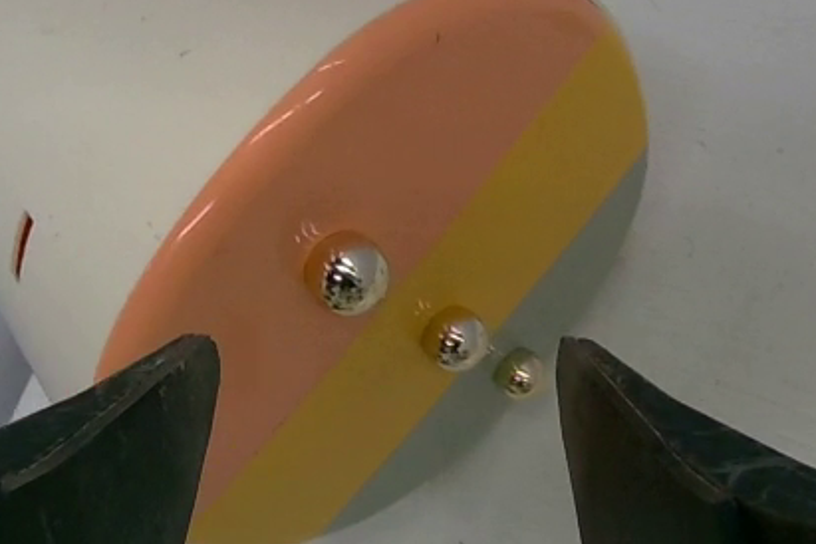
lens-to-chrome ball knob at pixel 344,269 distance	8.3 inches
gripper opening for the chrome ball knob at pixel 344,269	0.9 inches
